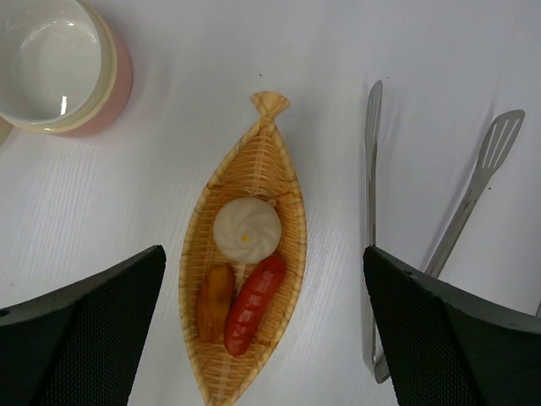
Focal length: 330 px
the cream-white ball seen at (245, 230) distance to camera - 27.5 centimetres.
the orange boat-shaped tray seen at (281, 161) / the cream-white ball seen at (245, 230) distance - 6.6 centimetres.
the pink container seen at (118, 80)/the surface at (148, 294) farther from lens - The pink container seen at (118, 80).
depth order the surface at (201, 367) vs the surface at (73, 381) - farther - The surface at (201, 367).
the orange boat-shaped tray seen at (281, 161) range from camera - 28.1 centimetres.
estimated depth of the red-orange sausage seen at (252, 304) - 28.7 centimetres.
dist the pink container seen at (118, 80) to the surface at (47, 116) - 7.6 centimetres.
nearer to lens (the surface at (83, 331) / the surface at (428, 65)) - The surface at (83, 331).
